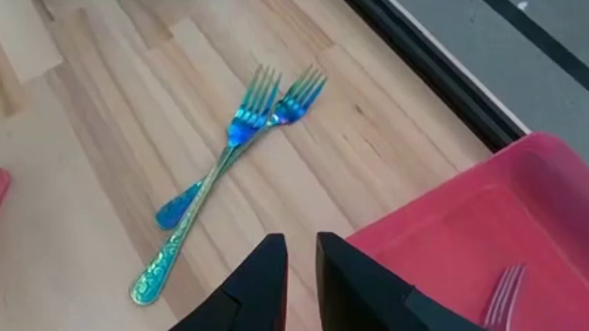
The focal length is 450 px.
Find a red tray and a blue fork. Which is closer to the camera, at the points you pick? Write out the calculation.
Red tray: at (527, 210), depth: about 33.3 cm
Blue fork: at (253, 117), depth: about 36.8 cm
Compare the depths: 33.3 < 36.8
Closer to the camera: red tray
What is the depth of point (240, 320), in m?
0.063
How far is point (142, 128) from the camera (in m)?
0.371
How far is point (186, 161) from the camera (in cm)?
35.8
